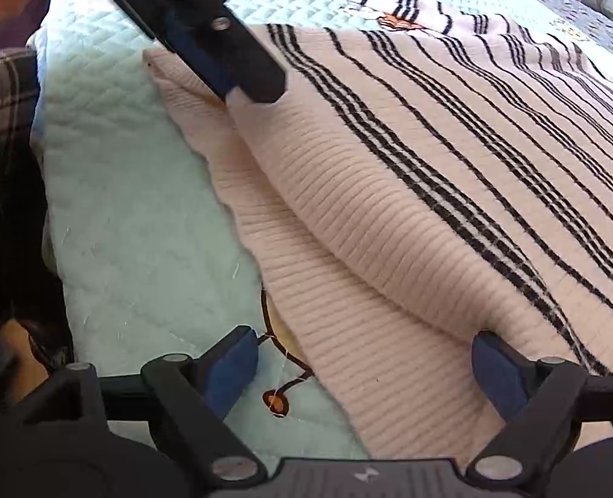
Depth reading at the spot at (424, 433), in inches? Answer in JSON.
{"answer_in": 5.3}
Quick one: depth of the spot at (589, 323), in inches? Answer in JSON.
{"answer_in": 6.9}
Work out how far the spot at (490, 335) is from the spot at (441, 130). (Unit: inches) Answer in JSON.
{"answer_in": 6.6}
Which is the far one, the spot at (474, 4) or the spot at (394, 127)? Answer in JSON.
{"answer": "spot at (474, 4)"}
